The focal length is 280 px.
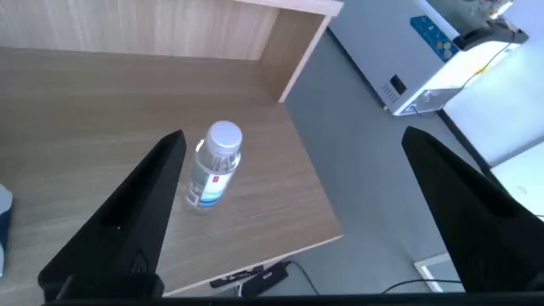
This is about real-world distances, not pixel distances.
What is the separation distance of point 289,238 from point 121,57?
487mm

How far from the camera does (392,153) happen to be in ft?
6.733

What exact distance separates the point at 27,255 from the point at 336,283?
1.319 meters

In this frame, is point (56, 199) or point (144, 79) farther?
point (144, 79)

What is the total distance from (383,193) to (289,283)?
931 mm

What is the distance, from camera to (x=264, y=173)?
548 mm

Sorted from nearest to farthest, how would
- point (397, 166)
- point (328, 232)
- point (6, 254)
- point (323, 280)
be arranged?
point (6, 254) → point (328, 232) → point (323, 280) → point (397, 166)

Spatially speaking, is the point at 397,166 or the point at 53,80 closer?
the point at 53,80

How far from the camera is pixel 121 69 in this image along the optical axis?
542 millimetres

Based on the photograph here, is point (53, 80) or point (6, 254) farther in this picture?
point (53, 80)

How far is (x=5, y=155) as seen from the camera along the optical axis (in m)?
0.386

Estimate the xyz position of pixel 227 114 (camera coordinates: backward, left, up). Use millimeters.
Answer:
(-588, 96, 76)

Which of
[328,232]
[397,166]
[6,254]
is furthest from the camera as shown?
[397,166]

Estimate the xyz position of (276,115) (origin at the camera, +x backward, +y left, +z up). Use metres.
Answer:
(-0.647, -0.010, 0.081)

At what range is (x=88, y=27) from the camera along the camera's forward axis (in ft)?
1.588

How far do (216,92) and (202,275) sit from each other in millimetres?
374

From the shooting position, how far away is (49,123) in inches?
17.04

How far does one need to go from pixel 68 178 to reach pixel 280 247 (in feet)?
1.144

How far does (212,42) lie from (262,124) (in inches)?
8.14

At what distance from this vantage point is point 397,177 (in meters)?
1.940

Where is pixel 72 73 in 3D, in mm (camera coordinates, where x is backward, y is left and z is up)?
(-494, 361, 137)

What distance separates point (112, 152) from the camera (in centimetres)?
45.0

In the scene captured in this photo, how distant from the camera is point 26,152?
1.308ft
